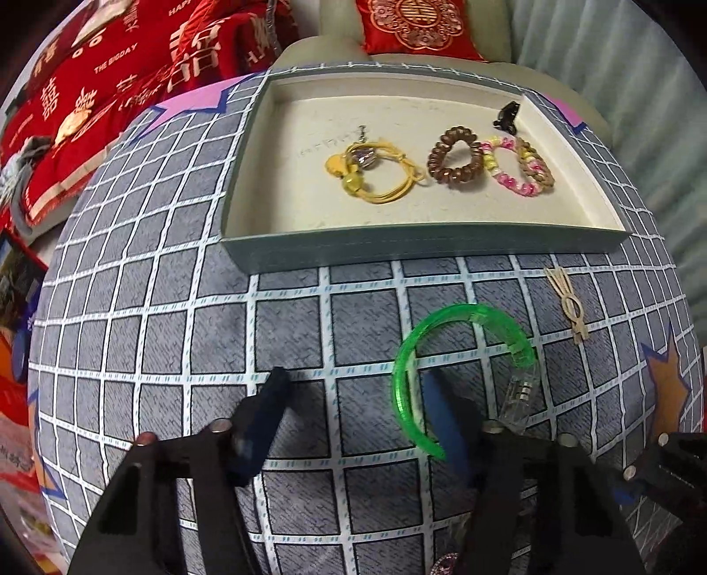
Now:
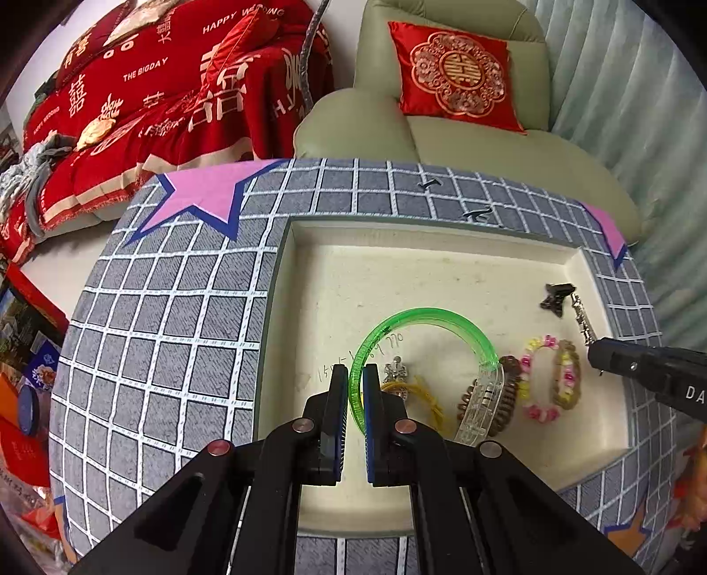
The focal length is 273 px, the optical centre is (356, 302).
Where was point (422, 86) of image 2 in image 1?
[381, 28]
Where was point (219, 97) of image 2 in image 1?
[195, 57]
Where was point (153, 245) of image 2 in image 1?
[150, 138]
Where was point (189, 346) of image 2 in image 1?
[182, 175]
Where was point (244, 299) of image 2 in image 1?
[232, 136]
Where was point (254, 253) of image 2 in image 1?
[241, 113]
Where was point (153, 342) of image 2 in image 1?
[148, 187]
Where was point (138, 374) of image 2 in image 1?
[131, 213]
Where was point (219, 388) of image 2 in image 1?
[206, 189]
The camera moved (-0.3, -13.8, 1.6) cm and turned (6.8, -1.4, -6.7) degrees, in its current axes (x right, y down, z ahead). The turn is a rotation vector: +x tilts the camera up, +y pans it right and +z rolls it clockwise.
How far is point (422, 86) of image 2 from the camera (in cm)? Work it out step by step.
Match in image 1: (381, 28)
Lens distortion: too large to triangulate
Estimated depth: about 58.1 cm
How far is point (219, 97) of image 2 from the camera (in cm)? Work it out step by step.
Match in image 1: (195, 57)
Lens distortion: too large to triangulate
Estimated depth: about 46.0 cm
